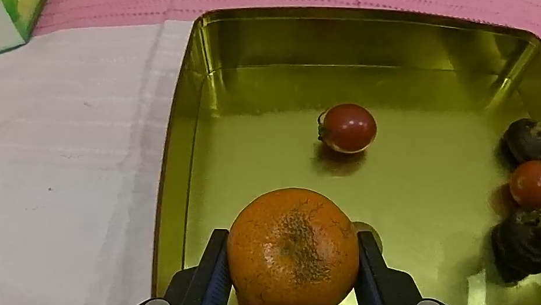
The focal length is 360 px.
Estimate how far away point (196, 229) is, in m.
0.18
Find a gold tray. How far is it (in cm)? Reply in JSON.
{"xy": [443, 86], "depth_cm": 23.5}
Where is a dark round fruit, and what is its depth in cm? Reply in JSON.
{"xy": [524, 141], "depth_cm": 19.0}
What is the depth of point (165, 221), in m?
0.13
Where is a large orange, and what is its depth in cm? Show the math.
Location: (290, 242)
Endpoints: (228, 238), (356, 274)
Size in pixels = √((356 − 228)² + (274 − 238)²) = 133 px
True size ≈ 3.9 cm
Depth = focal length × true size ÷ size in pixels = 360 × 3.9 ÷ 133 = 10.6 cm
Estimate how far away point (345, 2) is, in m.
0.28
